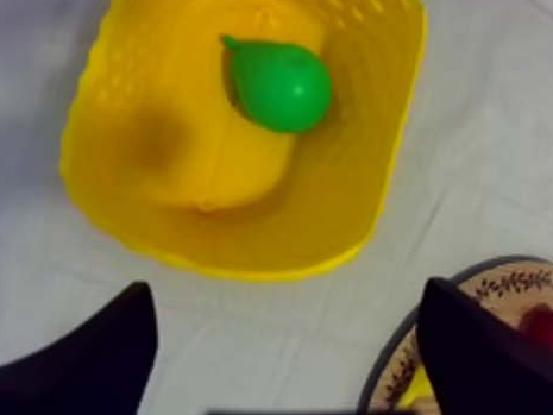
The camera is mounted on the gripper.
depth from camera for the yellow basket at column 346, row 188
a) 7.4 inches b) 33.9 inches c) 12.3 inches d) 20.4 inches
c

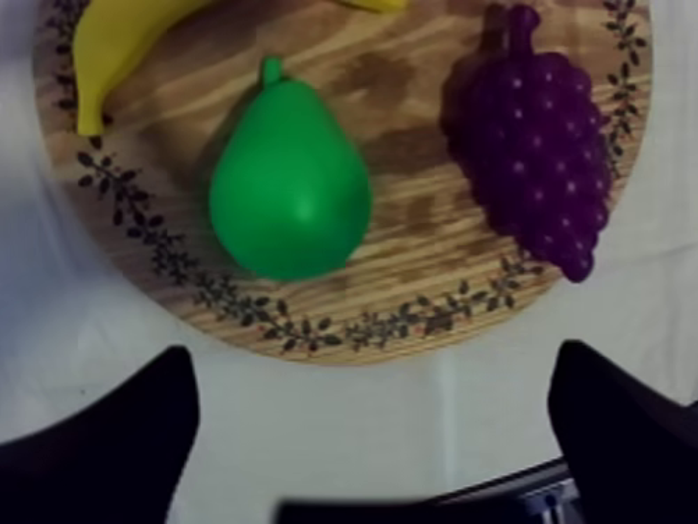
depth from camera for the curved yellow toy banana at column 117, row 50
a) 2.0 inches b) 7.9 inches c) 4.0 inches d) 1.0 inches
b

